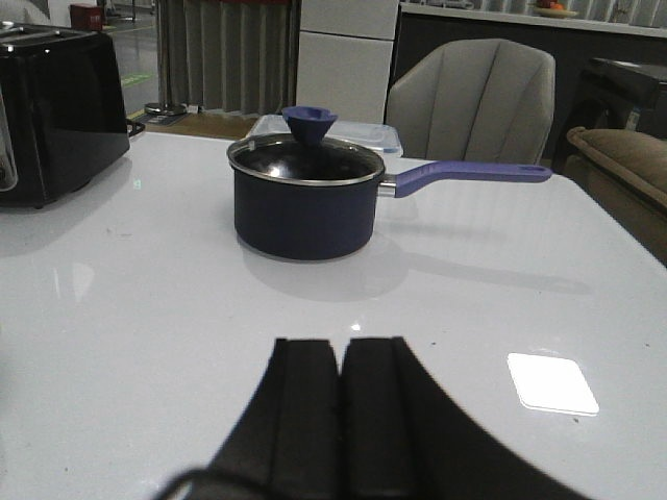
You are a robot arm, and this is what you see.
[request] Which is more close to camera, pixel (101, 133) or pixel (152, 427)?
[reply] pixel (152, 427)
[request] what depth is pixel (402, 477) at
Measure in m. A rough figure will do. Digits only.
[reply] 0.08
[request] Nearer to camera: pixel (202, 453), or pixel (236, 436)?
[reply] pixel (236, 436)
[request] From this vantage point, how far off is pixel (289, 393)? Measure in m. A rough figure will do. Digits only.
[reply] 0.09
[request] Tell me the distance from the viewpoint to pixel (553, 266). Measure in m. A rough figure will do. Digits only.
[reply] 0.57
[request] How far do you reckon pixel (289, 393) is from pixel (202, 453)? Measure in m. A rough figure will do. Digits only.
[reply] 0.25
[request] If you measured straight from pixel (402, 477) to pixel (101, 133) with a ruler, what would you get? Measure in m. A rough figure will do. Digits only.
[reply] 0.70
